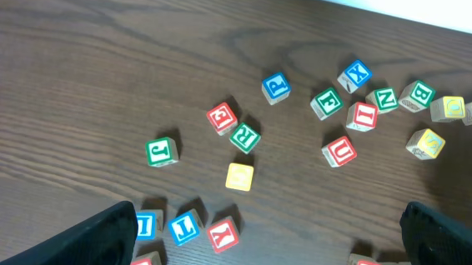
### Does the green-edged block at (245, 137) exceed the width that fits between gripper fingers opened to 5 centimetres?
No

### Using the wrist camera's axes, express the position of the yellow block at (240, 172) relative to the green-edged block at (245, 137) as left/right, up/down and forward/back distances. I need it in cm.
0.6 centimetres left, then 4.2 centimetres down, then 0.9 centimetres back

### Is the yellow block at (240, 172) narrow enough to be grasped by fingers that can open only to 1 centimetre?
No

